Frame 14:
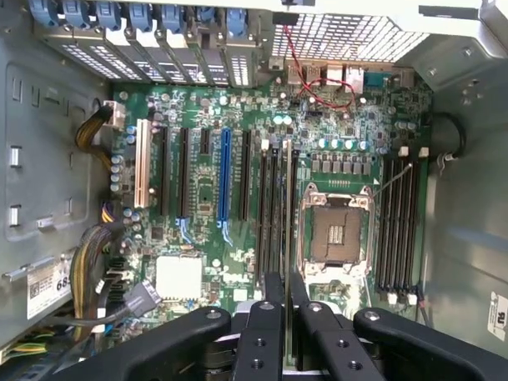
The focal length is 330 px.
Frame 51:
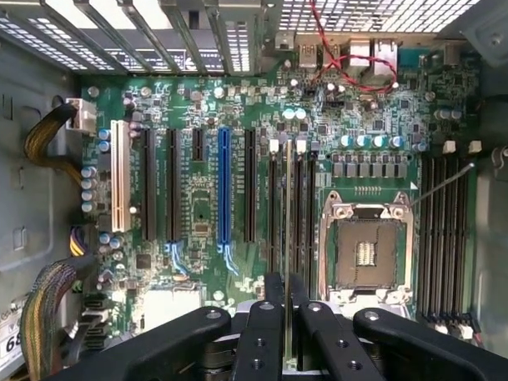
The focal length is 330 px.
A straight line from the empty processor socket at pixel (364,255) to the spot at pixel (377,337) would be eighteen centimetres long.
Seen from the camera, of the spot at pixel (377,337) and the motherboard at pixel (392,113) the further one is the motherboard at pixel (392,113).
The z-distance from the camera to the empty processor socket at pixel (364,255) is twenty-seven centimetres.
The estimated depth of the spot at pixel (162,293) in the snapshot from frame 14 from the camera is thirty-three centimetres.
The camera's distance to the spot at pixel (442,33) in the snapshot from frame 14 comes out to twenty centimetres.
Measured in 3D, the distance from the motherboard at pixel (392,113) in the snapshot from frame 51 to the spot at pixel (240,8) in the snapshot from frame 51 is sixteen centimetres.
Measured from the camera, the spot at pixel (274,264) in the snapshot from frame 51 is twenty-seven centimetres away.
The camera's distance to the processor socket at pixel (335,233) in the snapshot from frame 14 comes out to thirty-three centimetres.
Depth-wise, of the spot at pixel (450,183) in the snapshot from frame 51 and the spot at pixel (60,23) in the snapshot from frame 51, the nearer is the spot at pixel (60,23) in the snapshot from frame 51.
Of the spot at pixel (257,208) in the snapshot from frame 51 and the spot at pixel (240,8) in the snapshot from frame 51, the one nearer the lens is the spot at pixel (240,8) in the snapshot from frame 51.
